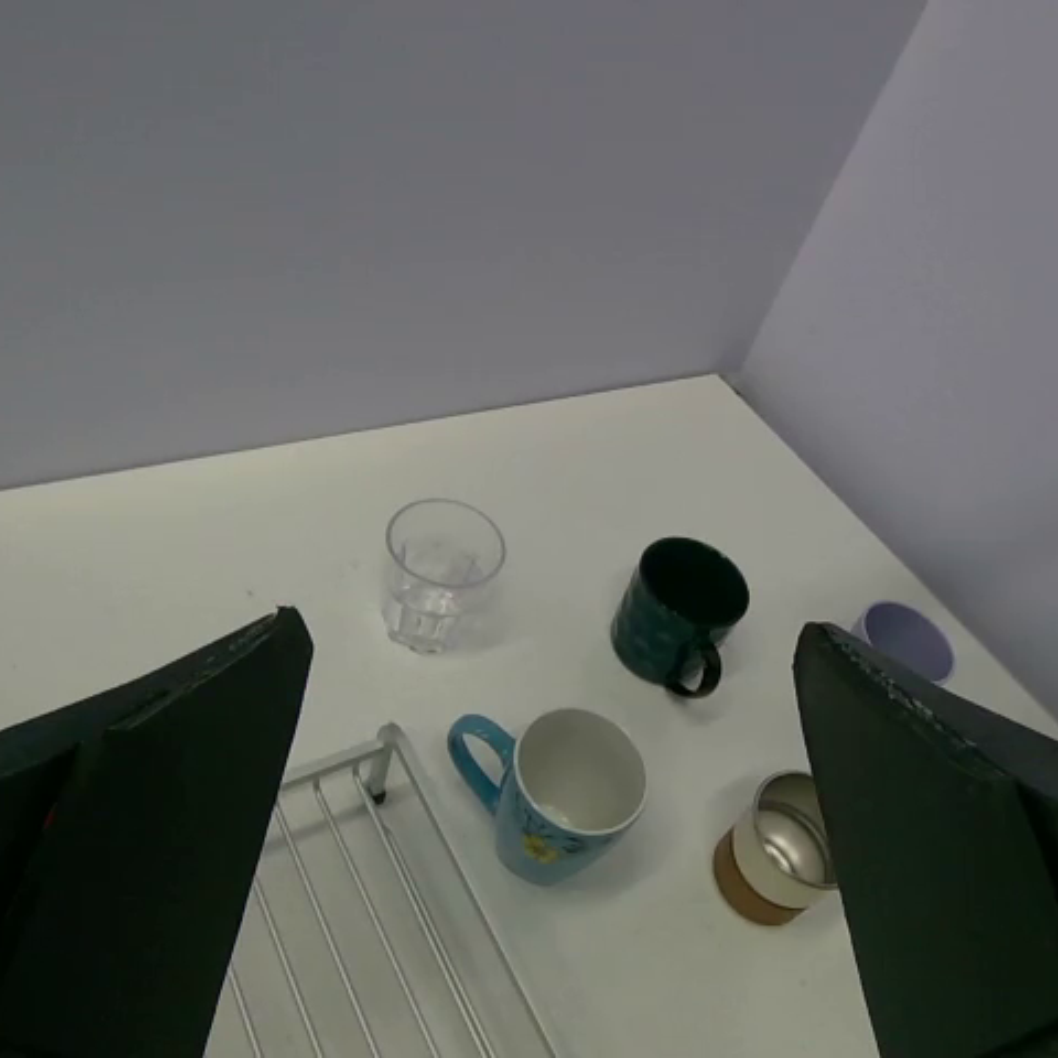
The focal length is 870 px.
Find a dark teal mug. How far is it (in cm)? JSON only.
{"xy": [691, 571], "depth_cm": 69.5}
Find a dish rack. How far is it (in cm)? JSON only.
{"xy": [369, 953], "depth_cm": 48.7}
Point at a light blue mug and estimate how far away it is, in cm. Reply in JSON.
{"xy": [569, 794], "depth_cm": 54.3}
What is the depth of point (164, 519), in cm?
65.0
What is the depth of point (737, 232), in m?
0.88
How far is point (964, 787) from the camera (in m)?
0.09
